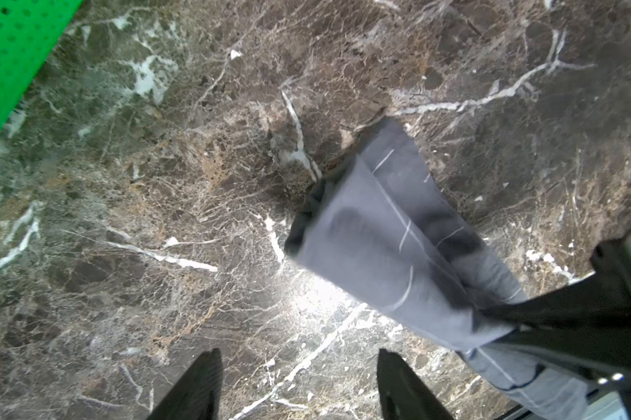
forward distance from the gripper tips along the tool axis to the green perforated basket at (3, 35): 8.5 centimeters
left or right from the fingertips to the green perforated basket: left
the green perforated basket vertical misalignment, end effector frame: up: 10.8 centimeters
